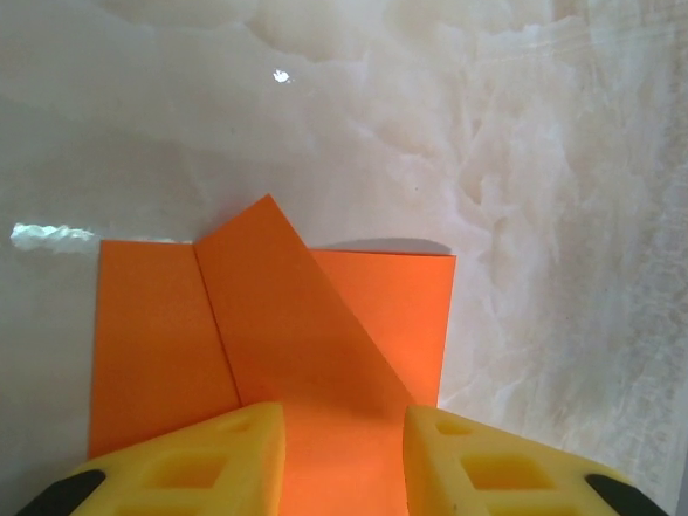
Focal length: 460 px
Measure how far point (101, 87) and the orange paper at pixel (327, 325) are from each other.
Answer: 61mm.
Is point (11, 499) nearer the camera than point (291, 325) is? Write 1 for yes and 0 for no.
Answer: 1
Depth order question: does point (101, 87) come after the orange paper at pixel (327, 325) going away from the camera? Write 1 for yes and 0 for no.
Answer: 0
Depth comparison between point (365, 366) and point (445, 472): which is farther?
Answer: Point (365, 366).
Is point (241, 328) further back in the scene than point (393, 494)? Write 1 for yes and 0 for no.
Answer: 0
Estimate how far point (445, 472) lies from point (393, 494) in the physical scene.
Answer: 68mm.
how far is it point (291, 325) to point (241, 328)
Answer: 11mm.
